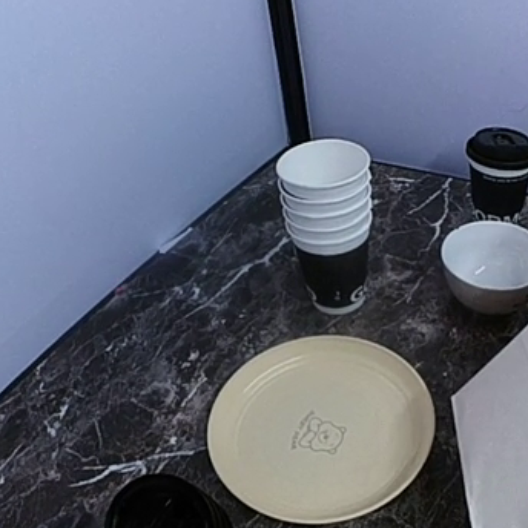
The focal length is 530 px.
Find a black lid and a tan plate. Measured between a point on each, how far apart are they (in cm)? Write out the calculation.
Black lid: pixel (505, 149), depth: about 57.9 cm
Tan plate: pixel (321, 430), depth: about 45.9 cm
Difference in the image plane: about 36.0 cm
Depth difference = 57.9 - 45.9 = 12.0 cm
Distance = sqrt(difference in the image plane^2 + depth difference^2) = sqrt(36.0^2 + 12.0^2) = 37.9 cm
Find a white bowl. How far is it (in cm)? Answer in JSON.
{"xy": [495, 261], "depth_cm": 57.3}
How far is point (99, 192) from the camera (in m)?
0.628
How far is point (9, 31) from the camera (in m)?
0.463
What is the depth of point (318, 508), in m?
0.395
